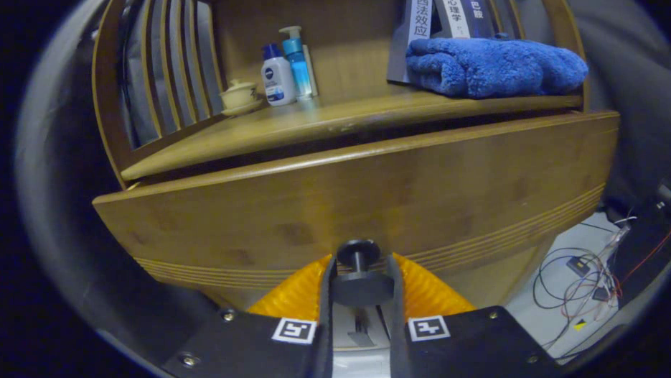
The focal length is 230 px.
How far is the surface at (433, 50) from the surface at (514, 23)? 0.180 m
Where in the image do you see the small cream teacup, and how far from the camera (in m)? (238, 95), 0.391 m
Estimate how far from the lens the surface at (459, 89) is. 0.148 m
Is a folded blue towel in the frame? yep
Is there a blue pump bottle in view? yep
